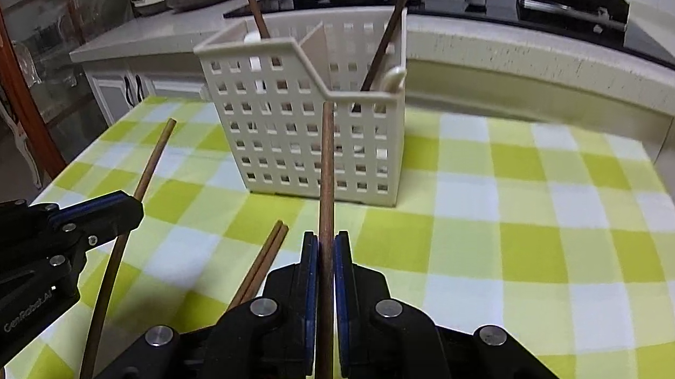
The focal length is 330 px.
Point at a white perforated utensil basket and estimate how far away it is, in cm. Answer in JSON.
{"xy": [270, 87], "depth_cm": 23.0}
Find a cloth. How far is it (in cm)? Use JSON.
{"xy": [549, 233], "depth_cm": 22.5}
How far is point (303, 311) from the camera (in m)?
0.080
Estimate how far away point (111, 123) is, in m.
1.038
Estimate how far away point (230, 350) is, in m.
0.063
